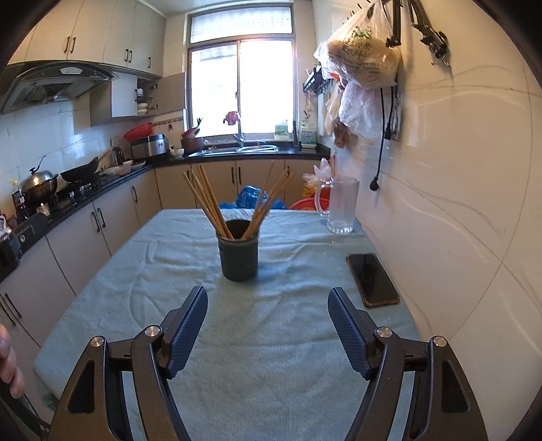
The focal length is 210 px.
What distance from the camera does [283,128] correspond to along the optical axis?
6.067 ft

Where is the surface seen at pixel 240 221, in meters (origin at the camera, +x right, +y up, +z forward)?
(-0.054, 0.025, 0.415)

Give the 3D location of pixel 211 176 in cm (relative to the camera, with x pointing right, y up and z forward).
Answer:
(-43.7, 44.8, 154.4)

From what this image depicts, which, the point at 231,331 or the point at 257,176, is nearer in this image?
the point at 231,331

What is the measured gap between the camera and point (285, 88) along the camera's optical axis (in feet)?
5.571

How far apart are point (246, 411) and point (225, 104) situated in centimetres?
227.3

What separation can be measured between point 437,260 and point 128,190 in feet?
5.458

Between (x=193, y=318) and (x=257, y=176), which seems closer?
(x=193, y=318)

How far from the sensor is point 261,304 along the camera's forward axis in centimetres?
35.2

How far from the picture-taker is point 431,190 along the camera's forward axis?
394 millimetres

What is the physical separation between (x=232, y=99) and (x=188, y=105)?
18.73 inches

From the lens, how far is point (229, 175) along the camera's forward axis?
60.55 inches

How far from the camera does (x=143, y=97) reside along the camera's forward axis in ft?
4.930

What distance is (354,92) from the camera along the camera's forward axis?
0.581m

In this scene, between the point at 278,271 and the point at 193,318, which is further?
the point at 278,271

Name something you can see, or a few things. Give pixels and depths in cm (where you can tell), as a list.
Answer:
- dark grey cup (238, 250): 36.4 cm
- black phone (371, 278): 38.6 cm
- clear glass mug (342, 205)

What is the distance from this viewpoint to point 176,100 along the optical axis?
1676mm

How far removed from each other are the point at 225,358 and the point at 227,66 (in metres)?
2.359
